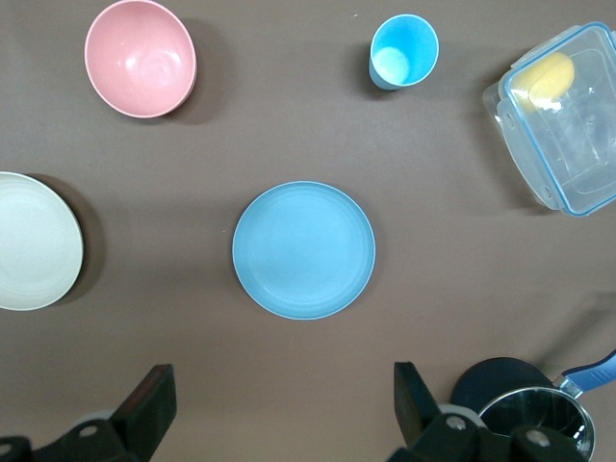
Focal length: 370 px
if the hand moves 40 in straight ahead, does it still fall short of the blue plate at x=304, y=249 -> no
